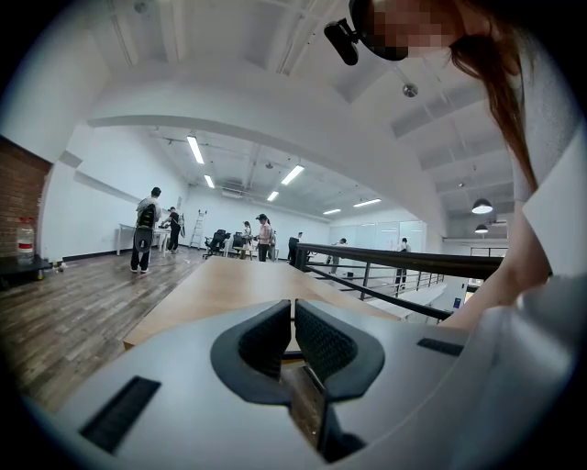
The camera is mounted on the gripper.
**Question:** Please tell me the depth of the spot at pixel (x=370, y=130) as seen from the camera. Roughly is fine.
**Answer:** approximately 211 cm

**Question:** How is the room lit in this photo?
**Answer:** Brightly, by ceiling lights

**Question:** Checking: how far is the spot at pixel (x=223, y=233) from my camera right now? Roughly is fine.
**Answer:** approximately 456 cm

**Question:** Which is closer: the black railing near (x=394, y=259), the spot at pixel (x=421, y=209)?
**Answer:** the black railing near (x=394, y=259)

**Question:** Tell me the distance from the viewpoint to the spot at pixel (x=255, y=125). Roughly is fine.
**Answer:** approximately 137 cm

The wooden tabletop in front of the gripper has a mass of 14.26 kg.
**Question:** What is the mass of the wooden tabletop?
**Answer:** 14.26 kg

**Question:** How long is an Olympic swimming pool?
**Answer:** An Olympic swimming pool is 50 metres long.

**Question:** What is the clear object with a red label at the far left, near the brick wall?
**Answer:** A large bottle

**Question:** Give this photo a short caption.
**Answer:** Gripper's view of a busy workspace

